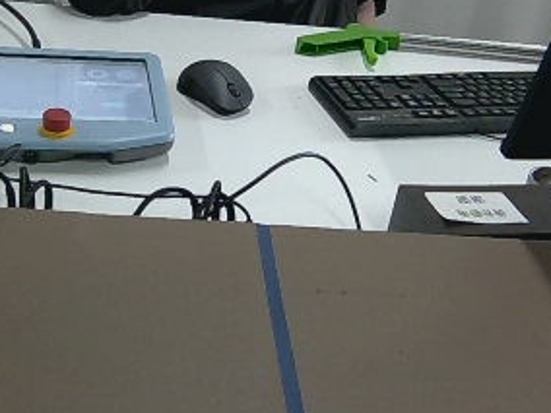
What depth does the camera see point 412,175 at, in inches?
39.5 inches
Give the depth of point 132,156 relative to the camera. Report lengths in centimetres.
92.1 centimetres
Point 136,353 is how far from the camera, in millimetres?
549 millimetres
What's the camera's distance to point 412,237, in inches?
27.7 inches
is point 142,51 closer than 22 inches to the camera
No
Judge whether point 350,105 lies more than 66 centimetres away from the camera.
Yes
